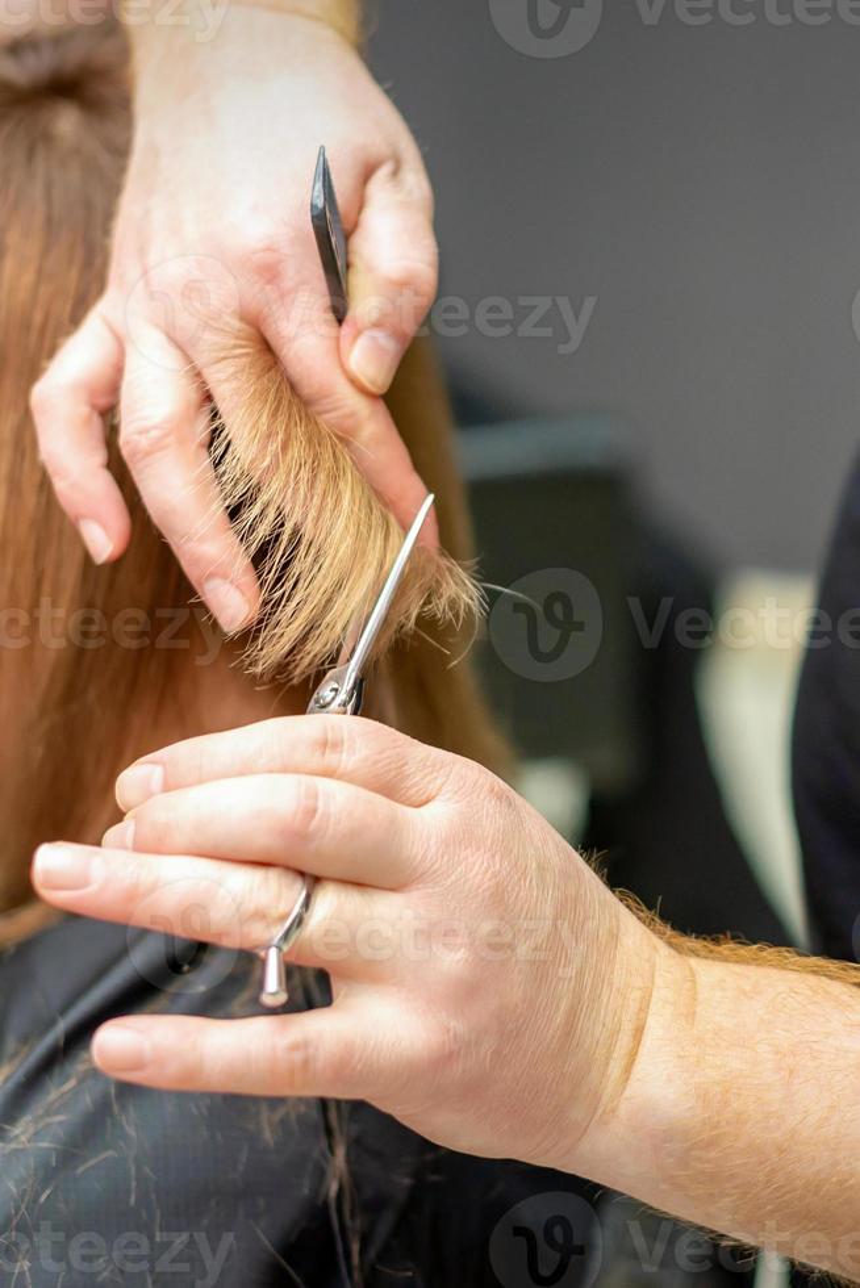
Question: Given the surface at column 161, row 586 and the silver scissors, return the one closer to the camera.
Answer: The silver scissors is nearer.

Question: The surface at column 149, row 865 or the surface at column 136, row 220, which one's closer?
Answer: The surface at column 149, row 865 is in front.

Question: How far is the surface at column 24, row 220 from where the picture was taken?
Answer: 55.3 centimetres from the camera.

